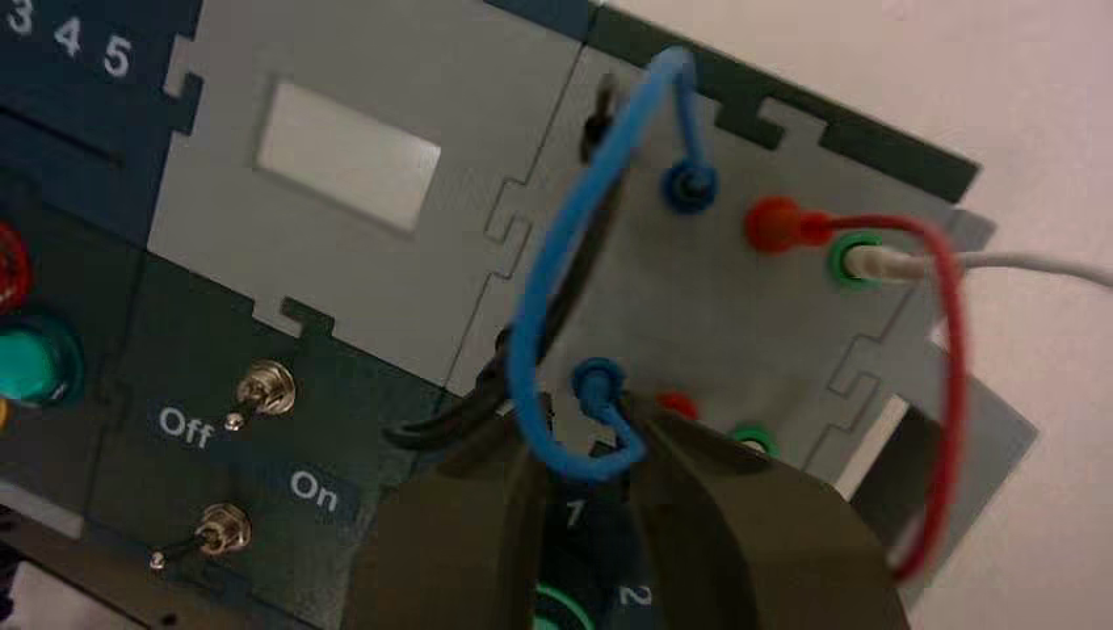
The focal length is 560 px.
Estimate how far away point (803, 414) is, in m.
0.149
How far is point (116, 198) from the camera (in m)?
0.163
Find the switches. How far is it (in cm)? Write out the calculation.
Location: (268, 390)
Edges: (247, 370), (263, 413)
Span in the image = sqrt((263 - 247)^2 + (413 - 370)^2) = 46 px
True span ≈ 1.4 cm
Depth = focal length * true span / span in the image = 560 * 1.4 / 46 = 17.0 cm
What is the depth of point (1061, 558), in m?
0.235
